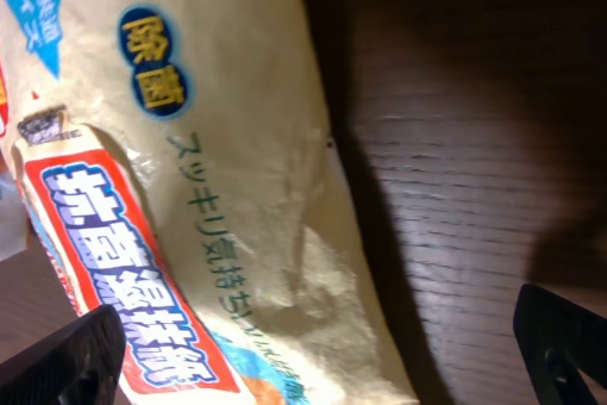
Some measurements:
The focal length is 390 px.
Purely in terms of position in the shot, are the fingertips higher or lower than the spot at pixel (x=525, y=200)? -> Lower
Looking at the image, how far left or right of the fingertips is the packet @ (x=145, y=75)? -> 32 mm to the left
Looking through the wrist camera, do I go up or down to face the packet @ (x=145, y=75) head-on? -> Up
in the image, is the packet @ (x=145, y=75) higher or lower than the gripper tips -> Higher
